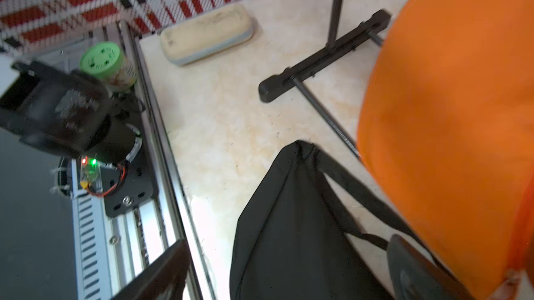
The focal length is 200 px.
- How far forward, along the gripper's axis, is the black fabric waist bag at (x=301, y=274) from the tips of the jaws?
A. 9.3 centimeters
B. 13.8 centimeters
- A
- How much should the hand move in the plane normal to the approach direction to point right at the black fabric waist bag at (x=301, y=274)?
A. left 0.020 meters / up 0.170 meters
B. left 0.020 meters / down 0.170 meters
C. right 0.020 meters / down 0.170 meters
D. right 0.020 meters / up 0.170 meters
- C
